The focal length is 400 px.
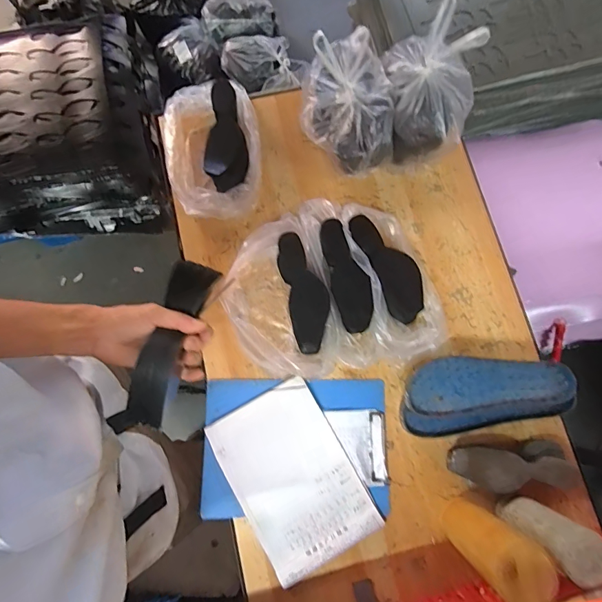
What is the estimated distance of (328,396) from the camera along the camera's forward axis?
0.723 metres

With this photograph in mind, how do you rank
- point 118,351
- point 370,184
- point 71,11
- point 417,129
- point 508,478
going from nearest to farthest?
1. point 118,351
2. point 508,478
3. point 417,129
4. point 370,184
5. point 71,11

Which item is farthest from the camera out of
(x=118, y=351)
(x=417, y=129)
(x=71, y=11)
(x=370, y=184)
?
(x=71, y=11)

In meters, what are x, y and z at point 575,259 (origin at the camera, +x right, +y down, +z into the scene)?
(0.835, -0.127, 1.222)

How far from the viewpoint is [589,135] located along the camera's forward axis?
1.278m

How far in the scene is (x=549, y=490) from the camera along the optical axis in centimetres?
66.8

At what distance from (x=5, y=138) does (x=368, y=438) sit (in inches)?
54.69

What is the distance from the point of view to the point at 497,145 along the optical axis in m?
1.334

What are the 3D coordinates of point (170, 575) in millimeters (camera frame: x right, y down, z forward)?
(-409, 859, 1258)

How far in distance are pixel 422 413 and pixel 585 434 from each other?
113.4 cm

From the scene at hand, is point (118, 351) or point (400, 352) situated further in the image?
point (400, 352)

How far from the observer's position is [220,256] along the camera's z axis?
799 mm

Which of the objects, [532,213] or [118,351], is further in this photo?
[532,213]

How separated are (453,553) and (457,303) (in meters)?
0.435

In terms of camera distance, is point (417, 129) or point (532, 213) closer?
point (417, 129)

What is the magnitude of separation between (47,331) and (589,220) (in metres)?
1.433

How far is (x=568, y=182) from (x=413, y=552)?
118.5 cm

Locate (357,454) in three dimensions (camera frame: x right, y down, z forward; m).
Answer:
(0.099, 0.269, 0.701)

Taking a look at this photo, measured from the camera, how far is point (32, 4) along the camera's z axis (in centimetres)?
157.0

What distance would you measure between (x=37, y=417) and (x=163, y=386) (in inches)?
5.69

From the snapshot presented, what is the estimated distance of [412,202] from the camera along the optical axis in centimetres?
80.9

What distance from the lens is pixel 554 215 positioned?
4.161 feet

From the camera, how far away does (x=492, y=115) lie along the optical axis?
3.884ft
